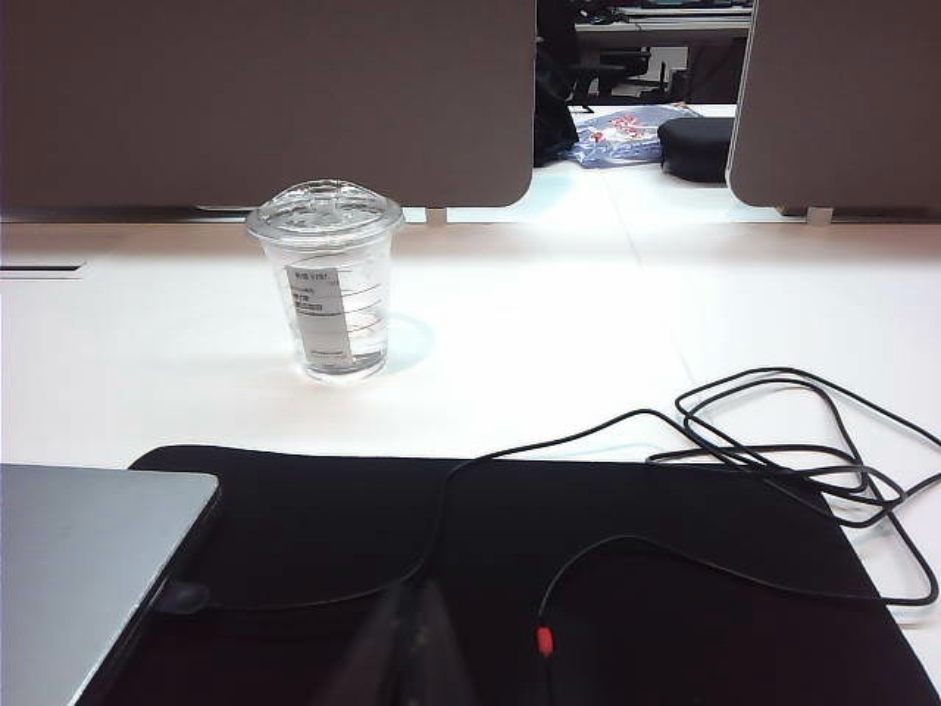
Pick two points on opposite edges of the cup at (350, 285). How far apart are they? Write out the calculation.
Real size ≈ 13.3 cm
Opposite edges: (308, 181), (383, 365)
Apparent size = √((383 − 308)² + (365 − 181)²) = 199 px
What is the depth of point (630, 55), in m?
2.483
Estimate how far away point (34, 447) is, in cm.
39.3
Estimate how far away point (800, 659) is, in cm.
25.6
